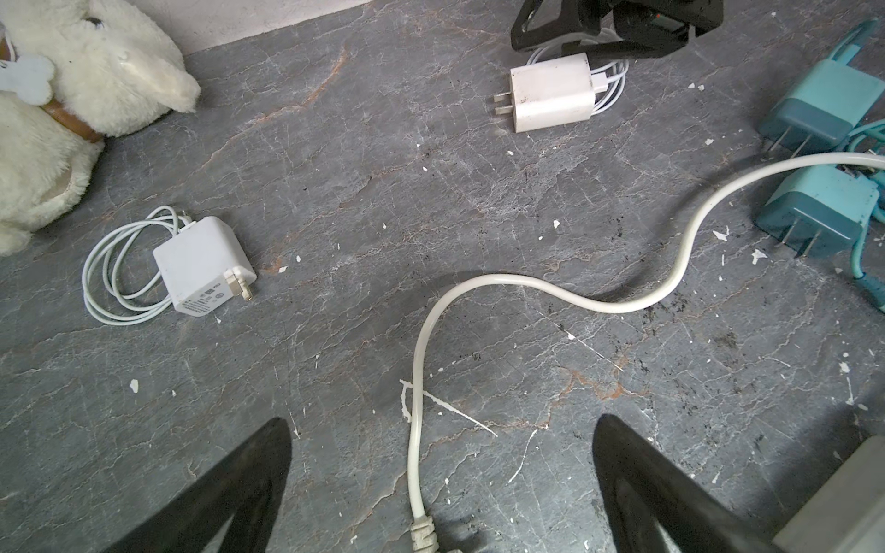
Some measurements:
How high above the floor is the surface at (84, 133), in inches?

Roughly 1.4 in.

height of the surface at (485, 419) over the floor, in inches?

Roughly 0.0 in.

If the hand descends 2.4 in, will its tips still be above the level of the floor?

Yes.

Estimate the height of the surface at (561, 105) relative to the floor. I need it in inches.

Roughly 0.9 in.

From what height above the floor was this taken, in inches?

Roughly 8.6 in.

